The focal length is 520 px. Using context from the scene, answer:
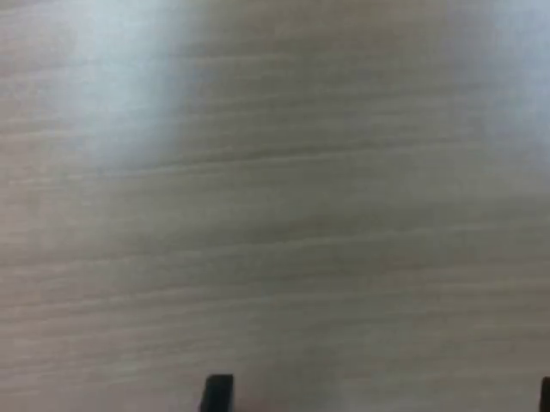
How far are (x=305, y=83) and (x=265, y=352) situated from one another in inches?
4.65

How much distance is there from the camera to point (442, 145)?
22.4 cm

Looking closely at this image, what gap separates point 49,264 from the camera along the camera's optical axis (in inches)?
8.98

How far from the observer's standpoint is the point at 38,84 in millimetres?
221

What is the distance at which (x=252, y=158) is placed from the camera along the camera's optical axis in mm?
224

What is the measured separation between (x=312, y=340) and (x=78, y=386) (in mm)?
105

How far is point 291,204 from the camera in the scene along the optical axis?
0.23 meters

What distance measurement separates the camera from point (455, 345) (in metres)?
0.23

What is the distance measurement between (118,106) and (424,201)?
136 millimetres

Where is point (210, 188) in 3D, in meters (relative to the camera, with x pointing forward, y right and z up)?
(0.225, -0.028, 0.008)

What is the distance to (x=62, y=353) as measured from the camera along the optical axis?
232 millimetres

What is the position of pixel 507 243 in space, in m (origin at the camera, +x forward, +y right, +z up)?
(0.228, 0.100, -0.015)

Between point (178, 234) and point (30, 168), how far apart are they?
0.222 ft

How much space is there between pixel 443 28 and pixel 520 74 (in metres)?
0.04

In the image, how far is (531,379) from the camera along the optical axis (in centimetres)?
23.4

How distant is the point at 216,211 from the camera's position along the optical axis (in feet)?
0.74

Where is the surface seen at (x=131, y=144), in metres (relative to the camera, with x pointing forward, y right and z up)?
(0.223, -0.060, 0.027)

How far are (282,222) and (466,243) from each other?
0.08 m
